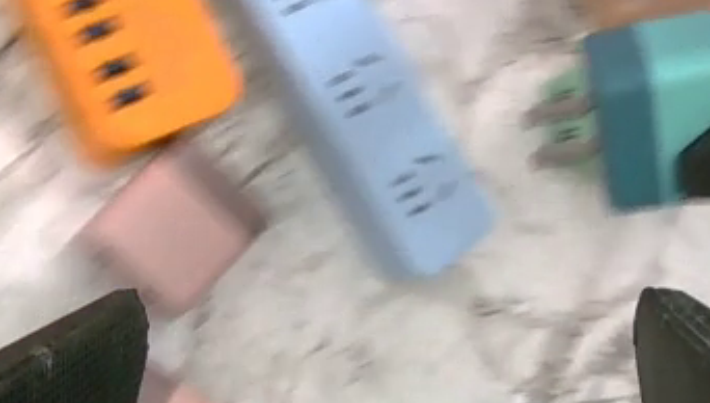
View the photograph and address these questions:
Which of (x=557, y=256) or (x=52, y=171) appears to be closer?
(x=52, y=171)

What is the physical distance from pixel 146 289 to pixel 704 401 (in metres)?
0.204

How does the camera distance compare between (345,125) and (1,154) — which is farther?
(345,125)

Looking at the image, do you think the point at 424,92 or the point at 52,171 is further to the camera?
the point at 424,92

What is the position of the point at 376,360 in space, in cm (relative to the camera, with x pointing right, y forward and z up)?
(0.9, 33.9, -6.0)

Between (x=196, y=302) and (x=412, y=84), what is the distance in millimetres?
115

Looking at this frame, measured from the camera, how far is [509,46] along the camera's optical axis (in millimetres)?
402

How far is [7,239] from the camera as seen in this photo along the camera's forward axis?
0.939 feet

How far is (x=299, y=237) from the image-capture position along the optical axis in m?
0.334

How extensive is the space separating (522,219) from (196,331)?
15.2 centimetres

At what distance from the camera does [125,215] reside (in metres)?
0.279

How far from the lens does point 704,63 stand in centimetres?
19.3

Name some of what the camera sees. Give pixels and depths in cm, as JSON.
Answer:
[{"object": "blue power strip", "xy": [345, 82], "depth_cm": 32.3}]

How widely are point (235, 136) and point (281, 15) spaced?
47 mm

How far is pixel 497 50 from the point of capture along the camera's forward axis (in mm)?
398

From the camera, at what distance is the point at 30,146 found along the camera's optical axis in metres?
0.295

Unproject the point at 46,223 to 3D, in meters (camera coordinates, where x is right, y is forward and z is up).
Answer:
(-0.096, 0.292, -0.007)

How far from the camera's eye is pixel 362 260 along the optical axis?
1.129 ft
